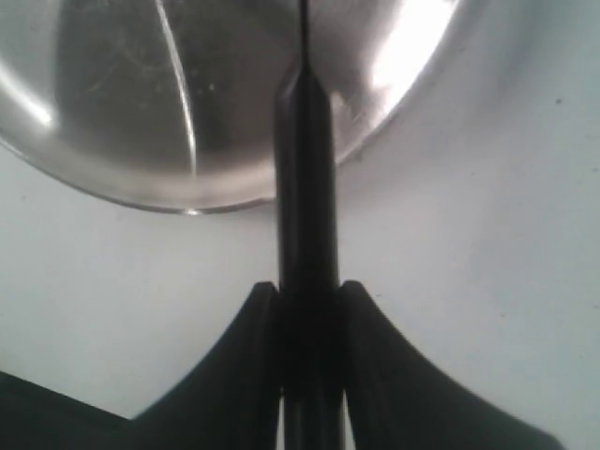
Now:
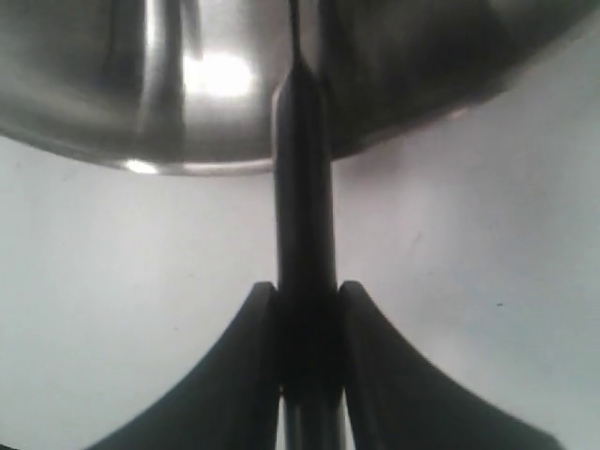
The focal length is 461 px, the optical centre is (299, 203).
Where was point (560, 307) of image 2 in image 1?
[409, 308]
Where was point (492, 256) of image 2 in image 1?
[363, 274]
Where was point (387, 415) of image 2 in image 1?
on the gripper
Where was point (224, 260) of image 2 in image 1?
[211, 277]
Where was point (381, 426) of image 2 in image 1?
on the gripper
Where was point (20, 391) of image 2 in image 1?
[88, 369]
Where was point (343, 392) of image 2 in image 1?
on the gripper
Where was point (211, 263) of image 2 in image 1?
[204, 280]
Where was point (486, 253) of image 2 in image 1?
[359, 273]
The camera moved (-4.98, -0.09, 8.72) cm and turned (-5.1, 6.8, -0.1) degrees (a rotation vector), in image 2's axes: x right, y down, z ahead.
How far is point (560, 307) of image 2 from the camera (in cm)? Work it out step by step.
Match in image 1: (409, 308)
Lens distortion: small
Corrected for the turn = (409, 308) rotated by (5.1, -6.8, 0.1) degrees = (351, 264)
Parallax in x = 351 - 560 = -209 px
Pixels from centre = 351 - 299 = 52 px
Depth = (focal length · move right - pixels from centre · move ahead) / parallax = (461 · (-4.98) - 52 · 8.72) / (-209) = (-2295.78 - 453.44) / (-209) = -2749.22 / (-209) = 13.2 cm
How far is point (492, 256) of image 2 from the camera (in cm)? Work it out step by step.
Match in image 1: (363, 274)
Lens distortion: small
Corrected for the turn = (363, 274) rotated by (5.1, -6.8, 0.1) degrees = (307, 232)
Parallax in x = 307 - 492 = -185 px
Pixels from centre = 307 - 299 = 8 px
Depth = (focal length · move right - pixels from centre · move ahead) / parallax = (461 · (-4.98) - 8 · 8.72) / (-185) = (-2295.78 - 69.76) / (-185) = -2365.54 / (-185) = 12.8 cm
